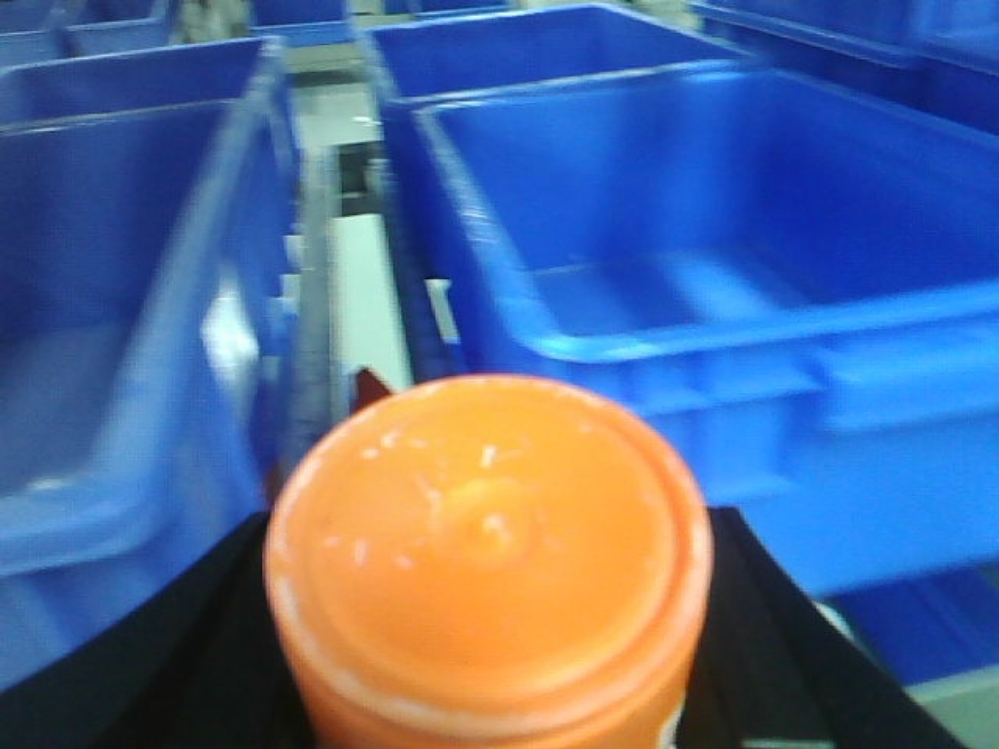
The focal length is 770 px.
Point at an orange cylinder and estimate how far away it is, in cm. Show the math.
Pixel: (487, 546)
Opposite edges: (266, 561), (712, 561)
Size in pixels = 712 - 266 = 446 px
True size: about 4.8 cm
Depth = focal length * true size / size in pixels = 770 * 4.8 / 446 = 8.3 cm
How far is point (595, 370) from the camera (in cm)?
27.9
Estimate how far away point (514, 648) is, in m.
0.075
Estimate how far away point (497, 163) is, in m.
0.636
